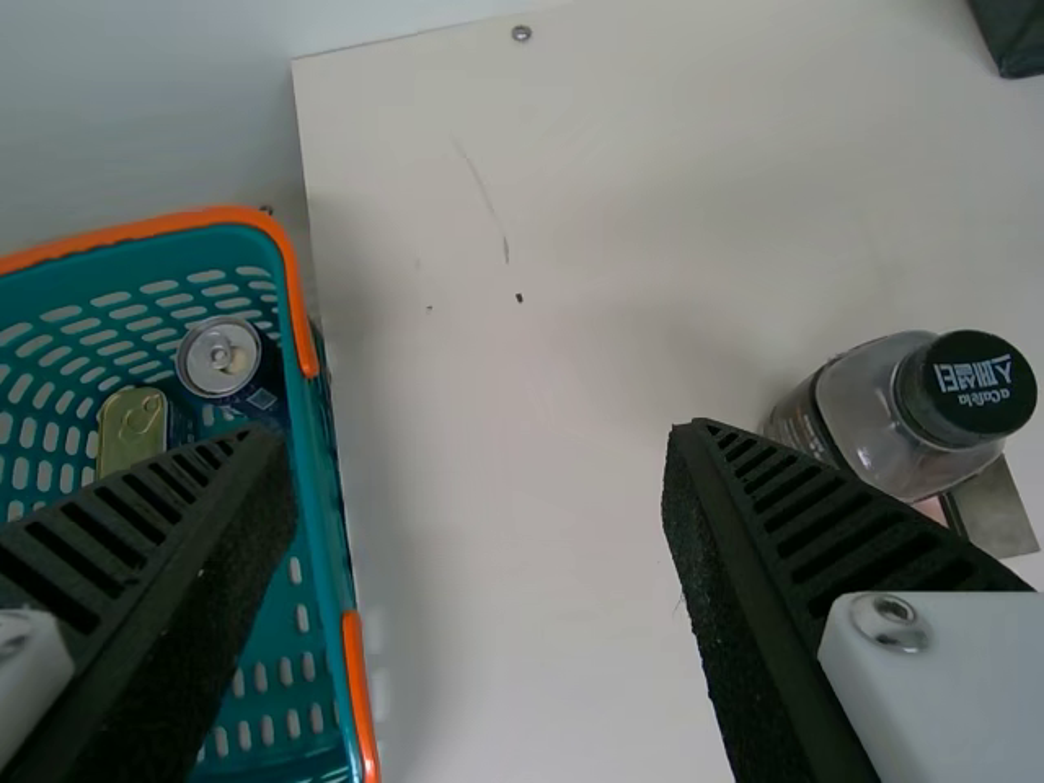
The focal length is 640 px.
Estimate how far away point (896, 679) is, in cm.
6.0
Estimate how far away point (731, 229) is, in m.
0.412
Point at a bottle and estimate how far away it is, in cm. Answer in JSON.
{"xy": [915, 408], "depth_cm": 21.9}
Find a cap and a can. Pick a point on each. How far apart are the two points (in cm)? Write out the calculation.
Cap: pixel (966, 387), depth: about 21.3 cm
Can: pixel (230, 362), depth: about 39.4 cm
Offset in the image plane: about 33.2 cm
Depth offset = 39.4 - 21.3 = 18.1 cm
Total distance = sqrt(offset in the image plane^2 + depth offset^2) = sqrt(33.2^2 + 18.1^2) = 37.8 cm
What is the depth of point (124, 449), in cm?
48.9
